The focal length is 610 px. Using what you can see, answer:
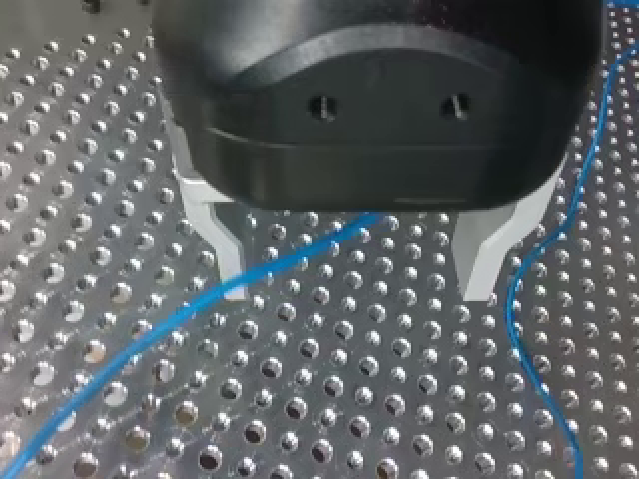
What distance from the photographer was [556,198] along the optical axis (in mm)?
364

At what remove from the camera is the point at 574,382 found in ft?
0.968

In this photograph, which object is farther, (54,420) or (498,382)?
(498,382)

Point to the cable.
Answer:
(182, 322)

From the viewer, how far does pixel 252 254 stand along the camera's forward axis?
0.286 metres

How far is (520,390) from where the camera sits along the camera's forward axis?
0.285 metres

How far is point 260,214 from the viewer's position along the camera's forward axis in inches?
11.81

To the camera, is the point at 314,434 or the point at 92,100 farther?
the point at 92,100

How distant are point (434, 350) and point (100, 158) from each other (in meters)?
0.184

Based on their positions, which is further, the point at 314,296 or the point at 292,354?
the point at 314,296

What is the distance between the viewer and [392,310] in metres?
0.289

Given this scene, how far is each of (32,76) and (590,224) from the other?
317 millimetres

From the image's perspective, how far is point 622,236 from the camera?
362 millimetres

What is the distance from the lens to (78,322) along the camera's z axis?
0.246m

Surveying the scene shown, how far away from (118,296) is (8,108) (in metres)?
0.114

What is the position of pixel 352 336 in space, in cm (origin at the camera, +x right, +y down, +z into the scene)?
(1.5, 4.4, 27.6)

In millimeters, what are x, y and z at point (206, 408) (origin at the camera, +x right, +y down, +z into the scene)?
(-45, 68, 241)

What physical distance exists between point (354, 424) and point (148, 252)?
118mm
